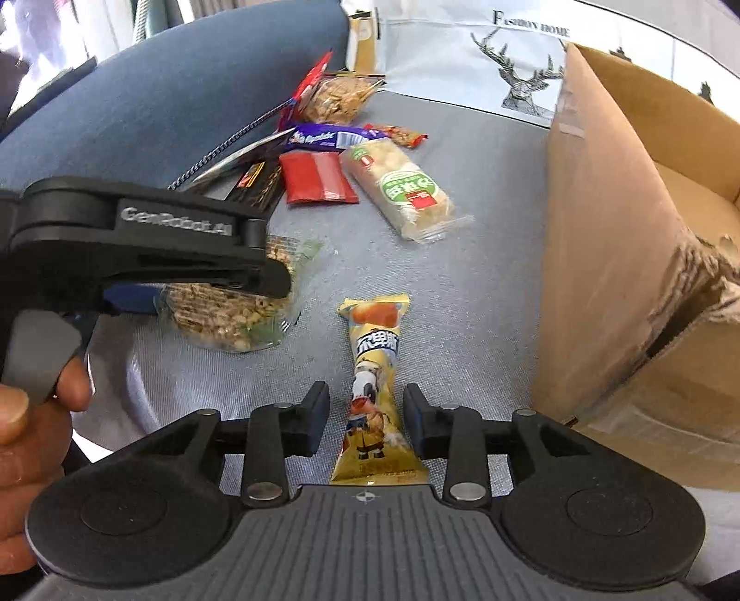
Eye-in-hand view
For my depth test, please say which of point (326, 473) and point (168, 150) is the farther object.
point (168, 150)
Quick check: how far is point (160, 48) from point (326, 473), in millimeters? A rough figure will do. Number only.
353
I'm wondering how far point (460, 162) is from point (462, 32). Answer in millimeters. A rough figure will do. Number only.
332
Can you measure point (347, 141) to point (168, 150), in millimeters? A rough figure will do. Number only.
167
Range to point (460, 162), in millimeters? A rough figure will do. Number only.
298
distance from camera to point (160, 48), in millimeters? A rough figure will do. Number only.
197
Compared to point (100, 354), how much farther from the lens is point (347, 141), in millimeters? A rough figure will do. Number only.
110
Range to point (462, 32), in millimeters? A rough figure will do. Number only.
406
